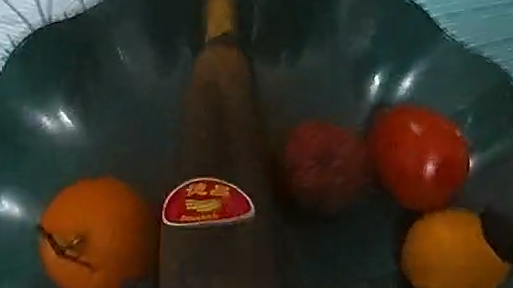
If the yellow-orange fruit @ (450, 252) drifted to the left in the image and the tangerine @ (94, 235) didn't move, would the two get closer horizontally?
yes
If a gripper meant to grasp the leftmost of the wrinkled dark red fruit @ (326, 165) or the yellow-orange fruit @ (450, 252) in the image slipped onto the other one, which did it end up grasping?
the yellow-orange fruit
If the picture were reflected across its vertical centre line, is the wrinkled dark red fruit @ (326, 165) then to the right or left of the tangerine @ (94, 235)?
left
If this picture were rotated 90 degrees counterclockwise, which of the red tomato @ (422, 158) or the tangerine @ (94, 235) would be further left?
the red tomato
